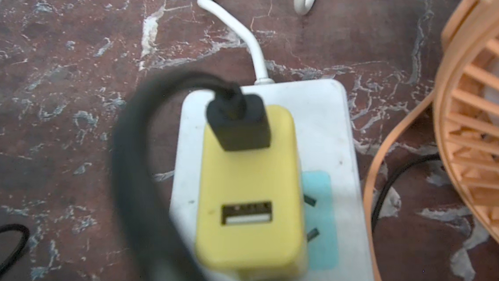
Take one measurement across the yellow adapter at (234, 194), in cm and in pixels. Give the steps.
Actual size ≈ 2.5 cm
Opposite edges: (199, 197), (301, 190)
Size in the image = √((301 − 199)² + (197 − 190)²) = 102 px
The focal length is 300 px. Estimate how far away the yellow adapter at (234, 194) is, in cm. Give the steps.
Depth = focal length × actual size / size in the image = 300 × 2.5 / 102 = 7.4 cm
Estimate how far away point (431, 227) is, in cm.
13.9
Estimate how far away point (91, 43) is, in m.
0.21
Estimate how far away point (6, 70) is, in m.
0.20
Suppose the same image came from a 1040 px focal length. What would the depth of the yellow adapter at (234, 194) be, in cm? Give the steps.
Depth = focal length × actual size / size in the image = 1040 × 2.5 / 102 = 25.5 cm
